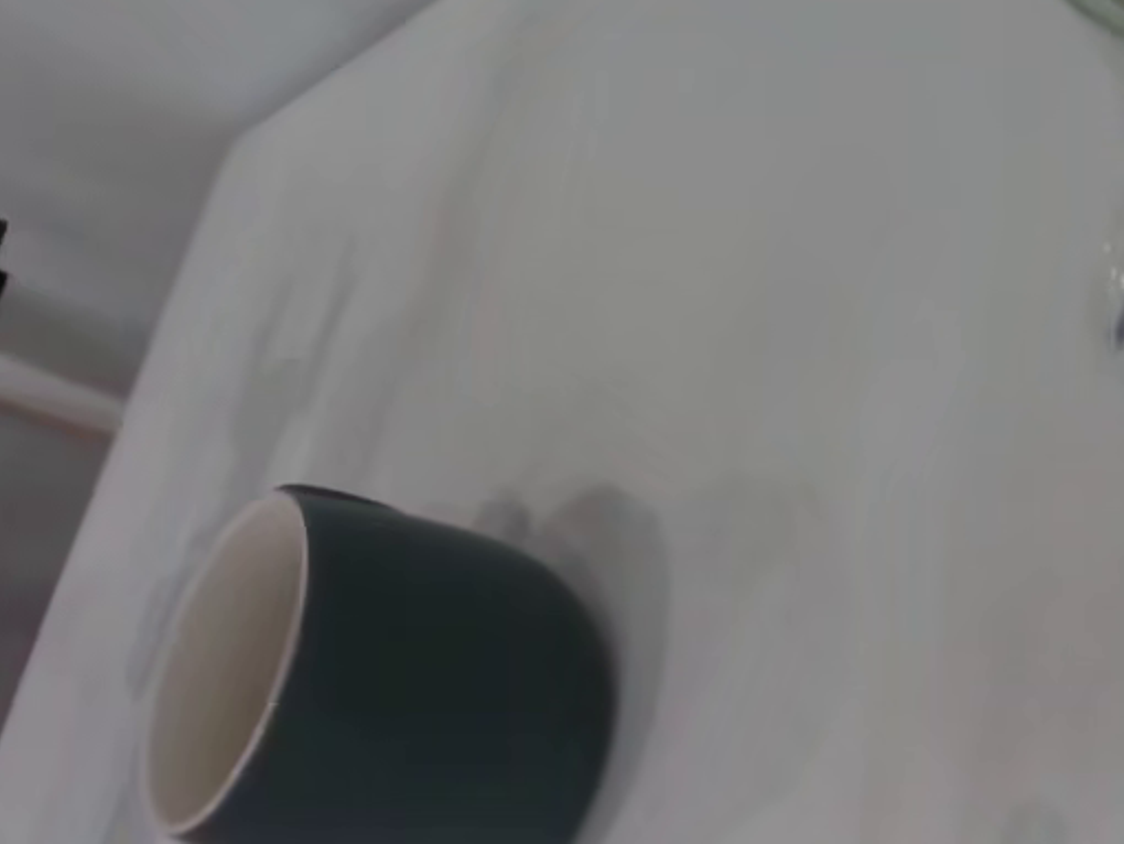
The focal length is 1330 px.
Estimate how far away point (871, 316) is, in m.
0.307
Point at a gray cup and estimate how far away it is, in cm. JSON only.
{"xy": [382, 677], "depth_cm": 28.5}
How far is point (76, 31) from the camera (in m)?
0.780
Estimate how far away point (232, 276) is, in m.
0.746
